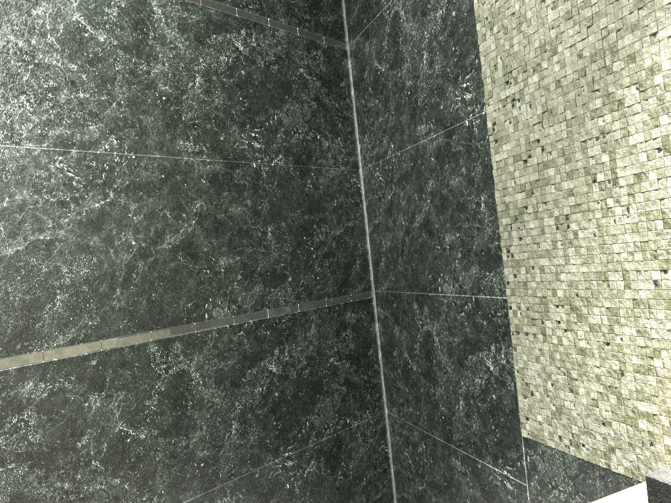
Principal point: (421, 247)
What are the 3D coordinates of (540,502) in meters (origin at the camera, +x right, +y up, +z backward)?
(0.34, -0.72, -1.61)

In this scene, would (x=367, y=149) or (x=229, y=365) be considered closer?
(x=229, y=365)

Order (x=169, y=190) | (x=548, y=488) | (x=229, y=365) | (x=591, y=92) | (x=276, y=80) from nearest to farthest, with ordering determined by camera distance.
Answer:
(x=591, y=92) → (x=548, y=488) → (x=169, y=190) → (x=229, y=365) → (x=276, y=80)

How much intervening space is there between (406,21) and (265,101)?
616 mm

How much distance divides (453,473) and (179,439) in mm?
941

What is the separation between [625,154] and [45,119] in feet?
4.99

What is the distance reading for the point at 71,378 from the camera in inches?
62.0

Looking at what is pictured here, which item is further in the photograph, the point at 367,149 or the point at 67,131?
the point at 367,149

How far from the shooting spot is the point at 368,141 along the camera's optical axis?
2.49 meters

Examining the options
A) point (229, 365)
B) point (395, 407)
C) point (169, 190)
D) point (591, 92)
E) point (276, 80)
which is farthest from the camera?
point (395, 407)

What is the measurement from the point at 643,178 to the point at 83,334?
4.99 ft

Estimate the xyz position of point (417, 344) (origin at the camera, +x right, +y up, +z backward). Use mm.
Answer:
(-17, -382, -2243)

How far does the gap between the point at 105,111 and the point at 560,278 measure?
141 centimetres

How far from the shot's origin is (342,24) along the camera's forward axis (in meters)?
2.58

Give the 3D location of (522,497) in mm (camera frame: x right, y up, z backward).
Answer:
(298, -740, -1693)

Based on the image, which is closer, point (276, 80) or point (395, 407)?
point (276, 80)

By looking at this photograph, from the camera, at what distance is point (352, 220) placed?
2528 millimetres

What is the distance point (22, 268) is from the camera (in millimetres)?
1505

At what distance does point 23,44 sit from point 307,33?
110cm

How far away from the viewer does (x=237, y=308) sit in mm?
2018

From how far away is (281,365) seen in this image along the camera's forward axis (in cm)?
215

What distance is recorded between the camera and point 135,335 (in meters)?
1.73

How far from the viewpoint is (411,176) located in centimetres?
215
